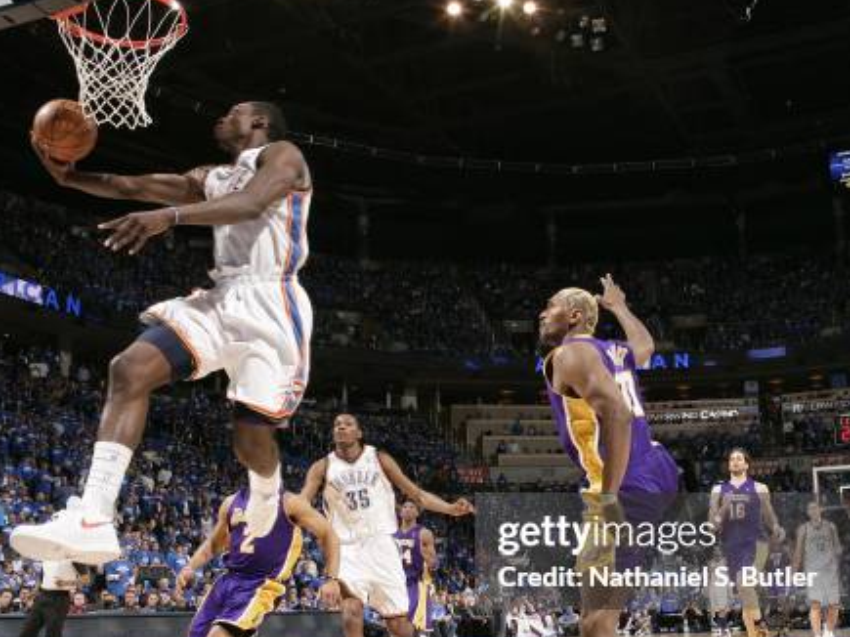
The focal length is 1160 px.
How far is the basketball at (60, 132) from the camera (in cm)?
419.5
